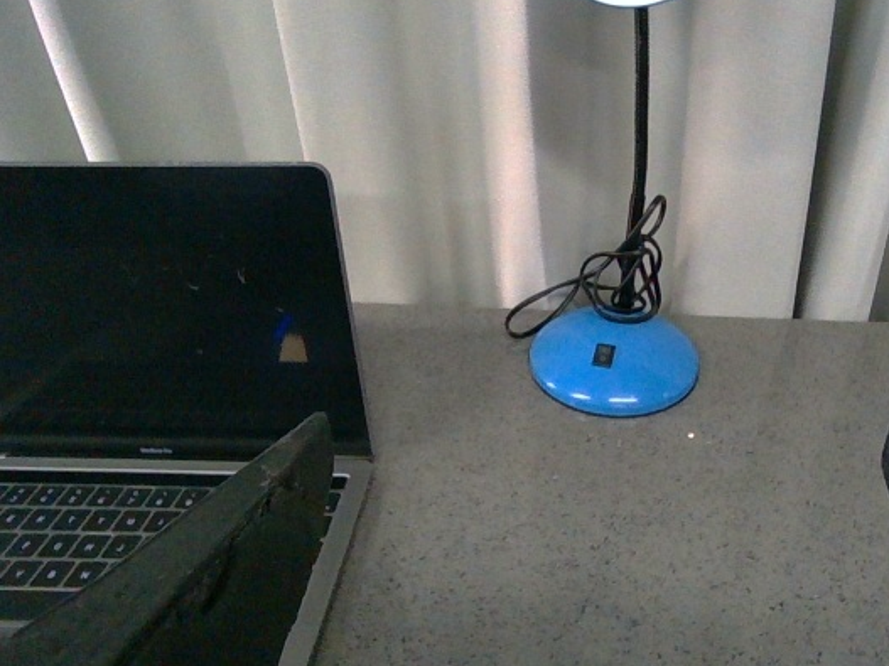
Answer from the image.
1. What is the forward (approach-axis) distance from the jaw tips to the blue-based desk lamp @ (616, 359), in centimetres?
Estimated 34.9 centimetres.
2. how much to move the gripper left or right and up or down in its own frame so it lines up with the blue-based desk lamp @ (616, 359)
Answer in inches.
Shift 2.0 inches to the right and 9.6 inches down.
